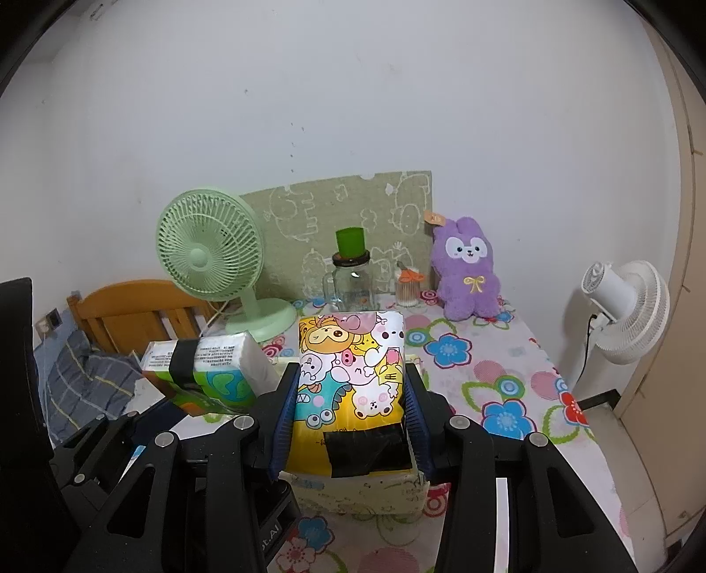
Question: Guess how far point (414,310) is from the lens. Report lengths in meters.
Answer: 0.570

Question: Distance of point (348,482) from the lens, in meters?
Answer: 0.172

Question: How much is the distance from point (348,482) to point (414,372), in meters?
Answer: 0.128

Question: Which is nearer to the camera, would you say: point (201,212) or point (414,372)?
Answer: point (414,372)

Question: Give me the direct distance from point (189,403) to point (414,310). Report lengths in meters.
Answer: 0.498

Question: is point (406,421) closer than 0.041m to the camera
(yes/no)
Answer: No

Question: I want to know how far point (197,367) is from point (201,212). Report lengths in meters.
Answer: 0.361

